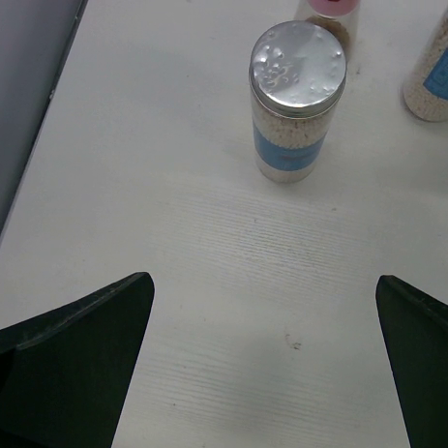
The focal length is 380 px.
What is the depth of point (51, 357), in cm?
8.3
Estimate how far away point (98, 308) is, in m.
0.104
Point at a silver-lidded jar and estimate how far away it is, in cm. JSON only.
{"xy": [298, 65], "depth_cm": 21.5}
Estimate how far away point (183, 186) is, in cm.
35.5
